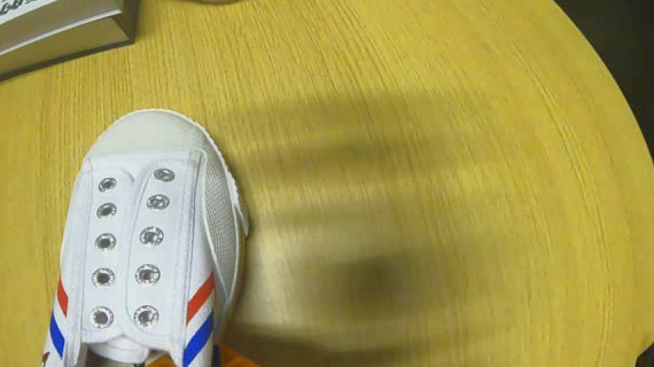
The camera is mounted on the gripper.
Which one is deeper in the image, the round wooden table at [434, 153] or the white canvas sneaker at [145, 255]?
the round wooden table
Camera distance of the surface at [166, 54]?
Its depth is about 9.5 inches.
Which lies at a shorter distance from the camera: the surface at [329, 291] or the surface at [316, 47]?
It looks like the surface at [329, 291] is nearer.
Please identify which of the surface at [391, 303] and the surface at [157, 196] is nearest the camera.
The surface at [157, 196] is nearer the lens.
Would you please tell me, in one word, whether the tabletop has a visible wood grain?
Yes
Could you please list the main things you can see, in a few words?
A shoe, a table and a box-like object
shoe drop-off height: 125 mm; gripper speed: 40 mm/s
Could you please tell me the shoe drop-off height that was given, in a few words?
125 mm
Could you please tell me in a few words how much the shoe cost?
The photo can't show its price.
